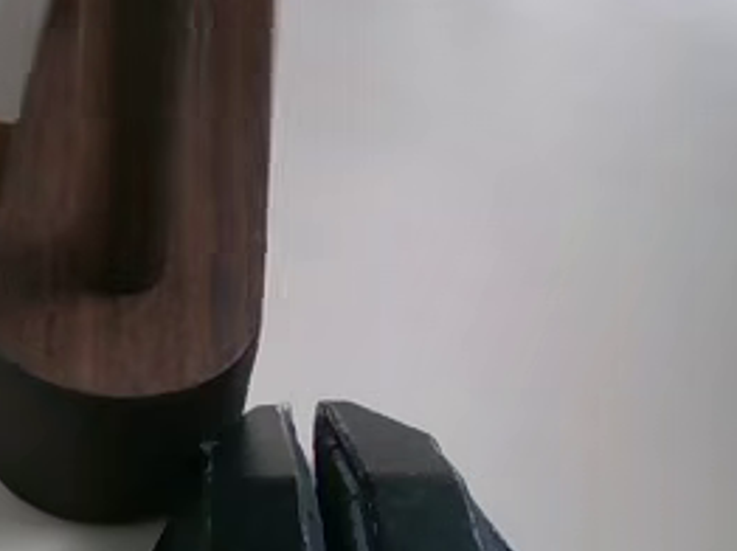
<question>Compute the norm of the vector from the surface at [130, 77] to the surface at [240, 378]. (in m)</question>
<answer>0.028</answer>
<question>Which of these is closer to the viewer: the surface at [451, 68] or the surface at [355, 507]?</question>
<answer>surface at [355, 507]</answer>
<question>Give an estimate of the distance between the surface at [119, 392] and the surface at [355, 507]. (in m)</question>
<answer>0.022</answer>
<question>Estimate the camera's range to the surface at [240, 378]. (in m)</question>
<answer>0.091</answer>
<question>Camera-to-surface at [130, 77] range (m)?</question>
<answer>0.075</answer>
<question>please estimate depth for the surface at [257, 243]
(in m)</question>
<answer>0.099</answer>
<question>What distance is there between the surface at [257, 243] and the surface at [254, 338] (m)?</question>
<answer>0.011</answer>
